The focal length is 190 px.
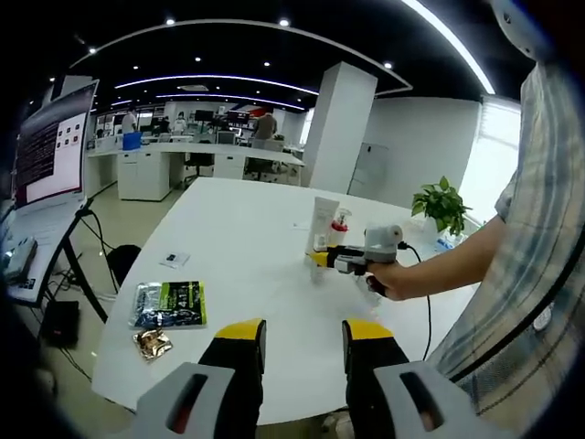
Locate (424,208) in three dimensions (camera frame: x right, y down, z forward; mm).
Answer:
(751, -143, 1001)

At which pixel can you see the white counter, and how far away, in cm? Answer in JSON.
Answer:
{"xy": [228, 247], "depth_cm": 50.1}

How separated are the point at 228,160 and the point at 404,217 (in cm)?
199.8

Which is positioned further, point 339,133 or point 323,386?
point 339,133

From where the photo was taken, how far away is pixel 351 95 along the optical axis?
226.2 centimetres

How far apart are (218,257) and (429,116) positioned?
10.762 ft

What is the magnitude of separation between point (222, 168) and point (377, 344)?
8.036 feet

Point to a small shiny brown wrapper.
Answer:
[152, 343]

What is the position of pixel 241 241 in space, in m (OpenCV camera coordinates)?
(-0.172, 0.030, 0.540)

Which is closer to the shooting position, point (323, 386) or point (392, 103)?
point (323, 386)

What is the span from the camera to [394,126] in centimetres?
277.2

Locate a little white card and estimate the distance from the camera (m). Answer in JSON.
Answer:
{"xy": [175, 260], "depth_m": 0.396}

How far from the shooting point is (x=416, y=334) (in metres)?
0.349

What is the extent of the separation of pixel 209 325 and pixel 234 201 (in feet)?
1.982

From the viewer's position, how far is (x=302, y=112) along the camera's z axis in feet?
16.993

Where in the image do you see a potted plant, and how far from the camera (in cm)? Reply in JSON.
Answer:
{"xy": [442, 205], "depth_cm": 83.3}

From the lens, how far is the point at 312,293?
0.424m

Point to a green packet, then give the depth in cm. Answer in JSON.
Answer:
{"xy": [170, 304], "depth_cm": 28.6}

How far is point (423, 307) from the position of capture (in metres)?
0.437

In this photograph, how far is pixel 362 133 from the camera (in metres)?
2.621

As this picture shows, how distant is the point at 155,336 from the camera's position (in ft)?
0.717

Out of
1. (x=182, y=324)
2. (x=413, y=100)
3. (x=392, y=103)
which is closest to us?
(x=182, y=324)
